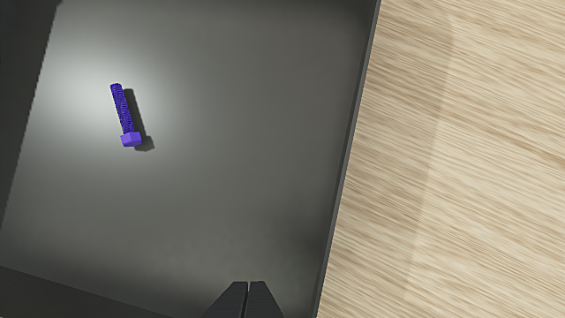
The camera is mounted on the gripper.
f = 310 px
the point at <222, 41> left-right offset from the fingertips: 0.030m to the left
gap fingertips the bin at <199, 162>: 0.112m
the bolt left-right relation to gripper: left
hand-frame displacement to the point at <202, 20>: 0.045m to the left, 0.128m up and 0.132m forward
